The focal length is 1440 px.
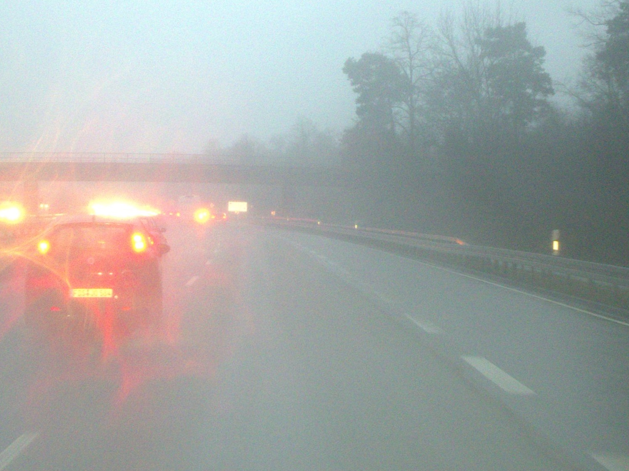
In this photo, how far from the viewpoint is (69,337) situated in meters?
16.3

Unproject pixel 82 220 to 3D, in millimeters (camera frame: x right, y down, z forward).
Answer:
(-2649, -174, 16440)

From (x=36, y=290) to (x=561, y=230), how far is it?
665 inches

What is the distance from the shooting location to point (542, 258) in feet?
101

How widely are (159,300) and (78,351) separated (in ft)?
3.53

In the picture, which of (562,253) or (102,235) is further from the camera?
(562,253)

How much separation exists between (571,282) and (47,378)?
16.8 meters

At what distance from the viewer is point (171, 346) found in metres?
16.3

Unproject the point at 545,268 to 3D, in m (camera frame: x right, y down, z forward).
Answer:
(4.90, 0.69, 30.75)

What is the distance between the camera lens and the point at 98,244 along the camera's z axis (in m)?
16.4

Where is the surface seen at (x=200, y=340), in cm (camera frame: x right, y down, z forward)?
(-129, 119, 1633)

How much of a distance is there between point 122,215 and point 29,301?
143 cm

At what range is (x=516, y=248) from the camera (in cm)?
3093

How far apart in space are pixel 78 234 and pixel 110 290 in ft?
2.41

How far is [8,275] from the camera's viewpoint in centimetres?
1620

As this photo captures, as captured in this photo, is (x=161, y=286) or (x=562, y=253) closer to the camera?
(x=161, y=286)

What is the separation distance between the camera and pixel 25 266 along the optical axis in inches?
636

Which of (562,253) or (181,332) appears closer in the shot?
(181,332)

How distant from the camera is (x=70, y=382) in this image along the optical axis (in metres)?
16.2

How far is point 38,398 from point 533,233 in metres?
16.4

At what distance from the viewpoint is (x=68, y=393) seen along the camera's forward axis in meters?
16.1
